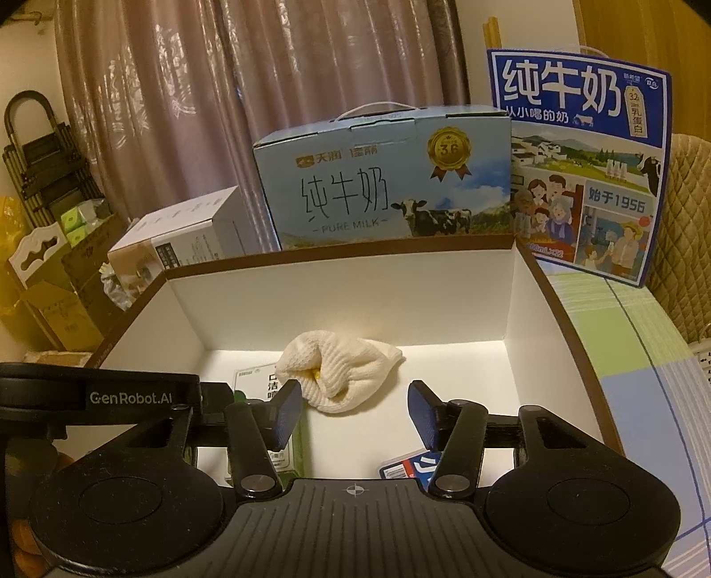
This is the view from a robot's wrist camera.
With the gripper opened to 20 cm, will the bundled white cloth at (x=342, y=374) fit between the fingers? yes
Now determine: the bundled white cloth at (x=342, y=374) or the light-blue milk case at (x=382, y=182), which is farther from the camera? the light-blue milk case
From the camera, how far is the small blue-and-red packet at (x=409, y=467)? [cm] approximately 19.8 cm
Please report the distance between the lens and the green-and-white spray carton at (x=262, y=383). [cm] approximately 28.1 cm
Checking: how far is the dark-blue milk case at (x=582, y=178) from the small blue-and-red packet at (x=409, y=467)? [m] approximately 0.366 m
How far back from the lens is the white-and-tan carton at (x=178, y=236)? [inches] approximately 14.2 in
